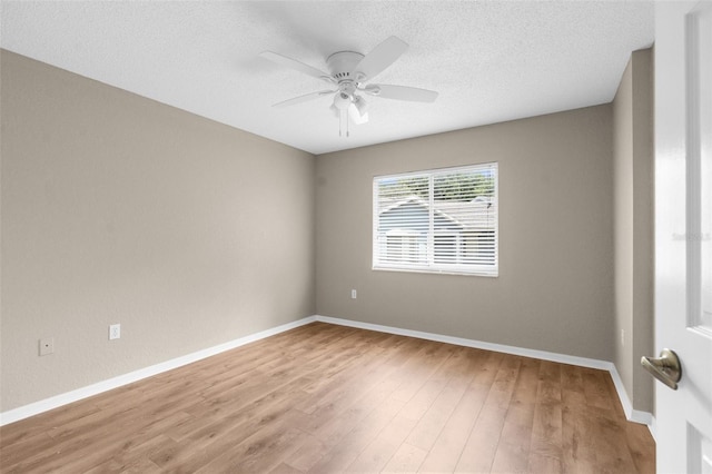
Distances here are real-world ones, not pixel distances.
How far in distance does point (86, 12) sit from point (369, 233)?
349 cm

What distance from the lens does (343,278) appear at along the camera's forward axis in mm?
4871

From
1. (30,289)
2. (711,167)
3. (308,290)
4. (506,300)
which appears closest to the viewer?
(711,167)

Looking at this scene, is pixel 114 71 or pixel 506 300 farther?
pixel 506 300

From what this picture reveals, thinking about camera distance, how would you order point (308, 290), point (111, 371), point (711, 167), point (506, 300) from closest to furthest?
point (711, 167) < point (111, 371) < point (506, 300) < point (308, 290)

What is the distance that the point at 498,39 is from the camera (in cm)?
215

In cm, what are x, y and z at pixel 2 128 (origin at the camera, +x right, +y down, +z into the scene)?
(-238, -73, 225)

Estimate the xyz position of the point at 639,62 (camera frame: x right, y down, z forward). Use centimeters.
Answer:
(194, -120, 229)

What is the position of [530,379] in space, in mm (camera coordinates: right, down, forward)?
(1533, 1259, 2930)

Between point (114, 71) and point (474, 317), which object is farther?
point (474, 317)

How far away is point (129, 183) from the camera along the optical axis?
116 inches

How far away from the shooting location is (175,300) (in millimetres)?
3281

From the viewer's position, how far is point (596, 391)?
2.71 metres

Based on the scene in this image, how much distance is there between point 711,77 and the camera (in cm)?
62

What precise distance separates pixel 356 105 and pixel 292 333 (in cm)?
304

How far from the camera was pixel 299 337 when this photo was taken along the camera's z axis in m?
4.20

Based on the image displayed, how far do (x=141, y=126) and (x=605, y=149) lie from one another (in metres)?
4.34

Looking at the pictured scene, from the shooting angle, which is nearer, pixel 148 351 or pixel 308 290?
pixel 148 351

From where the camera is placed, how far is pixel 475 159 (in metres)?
3.87

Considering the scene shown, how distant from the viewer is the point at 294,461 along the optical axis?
1.87 metres

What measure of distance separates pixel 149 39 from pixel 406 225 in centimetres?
325

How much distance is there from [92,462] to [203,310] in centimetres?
173

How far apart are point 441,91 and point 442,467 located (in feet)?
9.10
